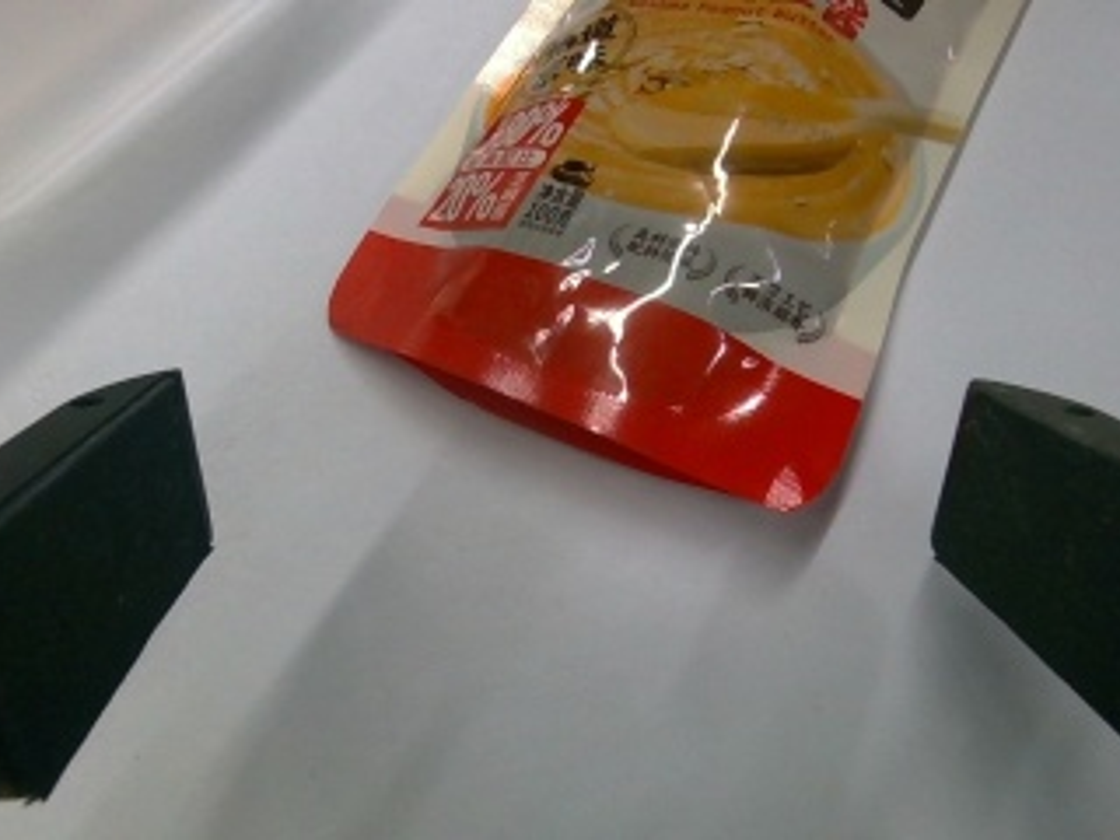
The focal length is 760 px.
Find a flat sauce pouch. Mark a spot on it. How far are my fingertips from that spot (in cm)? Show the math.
Where the fingertips would meet: at (586, 433), depth: about 11.2 cm
Flat sauce pouch: at (670, 225), depth: about 11.7 cm
Ahead = object depth - fingertip depth = 11.7 - 11.2 = 0.5 cm
Right of the fingertips: about 1.3 cm
Down from the fingertips: about -3.2 cm
Straight-line distance = sqrt(ahead^2 + right^2 + down^2) = sqrt(0.5^2 + 1.3^2 + (-3.2)^2) = 3.5 cm
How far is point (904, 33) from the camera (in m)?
0.133
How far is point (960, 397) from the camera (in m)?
0.118
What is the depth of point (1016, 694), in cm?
10.0
